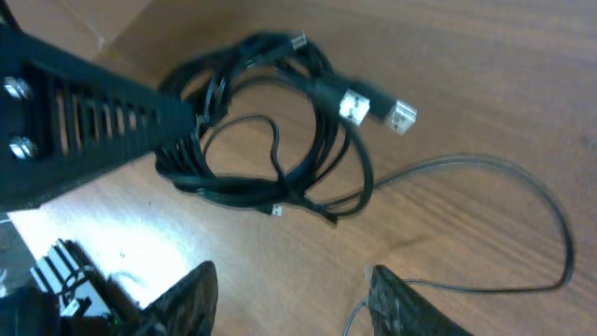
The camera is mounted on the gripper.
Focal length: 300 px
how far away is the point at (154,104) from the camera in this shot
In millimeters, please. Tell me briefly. Seen from the camera, the point at (154,104) lies at a depth of 134 millimeters.
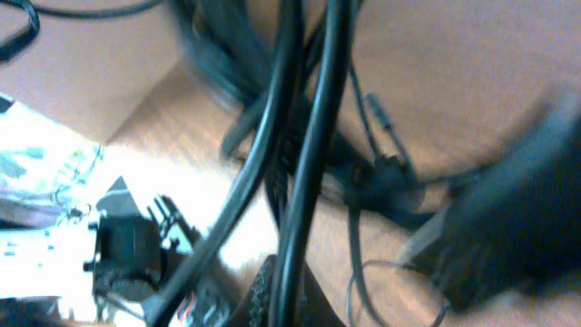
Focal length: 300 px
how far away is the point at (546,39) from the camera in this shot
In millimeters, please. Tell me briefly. Seen from the camera, the point at (546,39) lies at a depth of 370 millimeters.
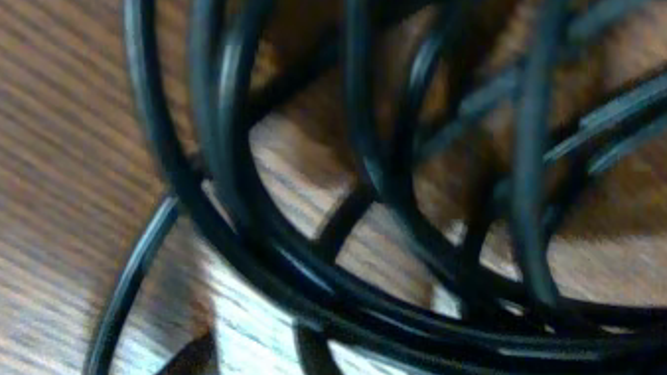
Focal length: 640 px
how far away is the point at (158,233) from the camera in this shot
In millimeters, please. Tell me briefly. Seen from the camera, the point at (158,233) lies at a depth of 87 millimeters.
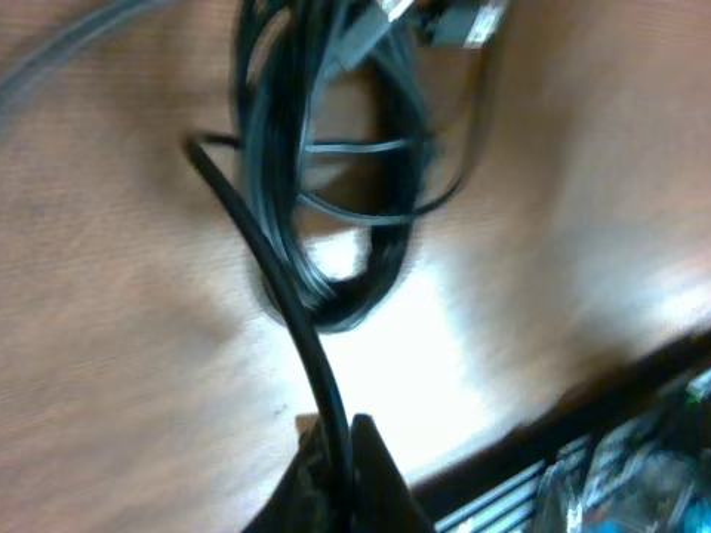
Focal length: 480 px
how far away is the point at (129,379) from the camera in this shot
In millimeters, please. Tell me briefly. Seen from the camera, the point at (129,379) lies at a depth of 152 millimeters.
